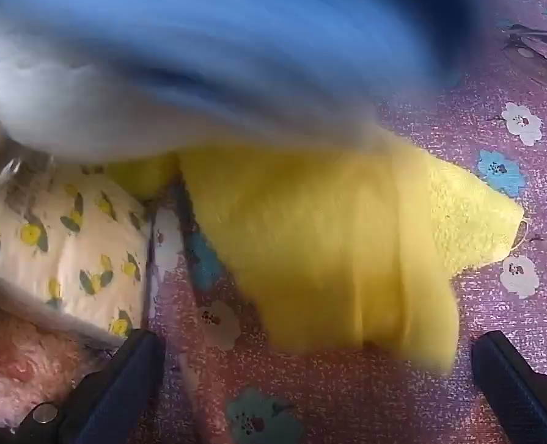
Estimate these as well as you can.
how far is pixel 431,314 from pixel 299,215 in real life
=> 4.7 cm
How far does the camera sit from pixel 150,187?
=> 13.9 cm
Compute the depth of pixel 299,215 in camera coordinates.
=> 10.0 cm
Does the gap between the lens and pixel 269,155 exceed 16 cm?
=> No
What is the depth value of pixel 73,398?
=> 7.2 cm
Quick one: pixel 447,107 nearer the lens than pixel 431,314?
=> No
Give me the direct distance from pixel 172,182 to pixel 447,107.
=> 13.5 cm
